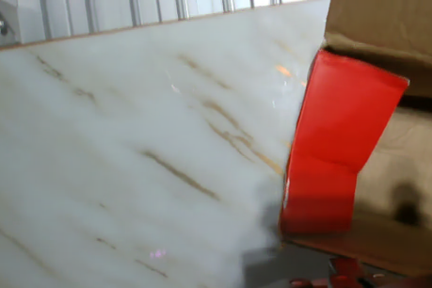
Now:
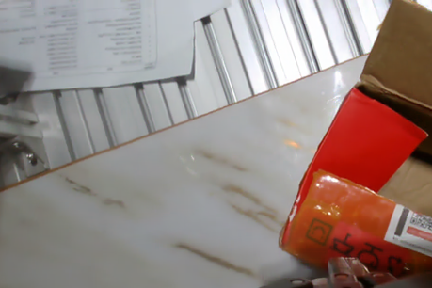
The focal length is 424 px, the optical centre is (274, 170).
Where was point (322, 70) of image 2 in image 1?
out of view
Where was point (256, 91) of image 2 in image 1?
[256, 3]
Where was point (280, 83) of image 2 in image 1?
[284, 0]
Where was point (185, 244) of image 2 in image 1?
[153, 152]
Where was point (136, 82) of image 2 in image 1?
out of view
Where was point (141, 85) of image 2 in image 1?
out of view
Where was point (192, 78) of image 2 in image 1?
out of view
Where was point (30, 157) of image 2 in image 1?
[0, 25]
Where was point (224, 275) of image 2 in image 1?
[187, 191]
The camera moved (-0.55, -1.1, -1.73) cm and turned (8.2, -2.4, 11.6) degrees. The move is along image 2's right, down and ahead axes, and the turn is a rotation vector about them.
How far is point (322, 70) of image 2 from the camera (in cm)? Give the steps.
In image 1: out of view, so can't triangulate
Depth ≈ 42.7 cm
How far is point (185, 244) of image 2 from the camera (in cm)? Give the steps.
In image 1: (153, 152)
Lens distortion: small
With the camera's turn undone = (153, 152) rotated by (-8.2, 2.4, -11.6) degrees = (176, 235)
Shift in x = 176 - 185 = -9 px, too small to triangulate
Depth ≈ 43.3 cm
